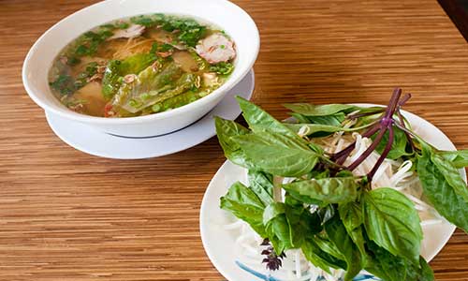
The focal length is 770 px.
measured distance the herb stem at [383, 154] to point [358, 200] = 0.049 m
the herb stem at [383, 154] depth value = 0.533 m
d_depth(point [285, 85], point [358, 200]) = 0.203 m
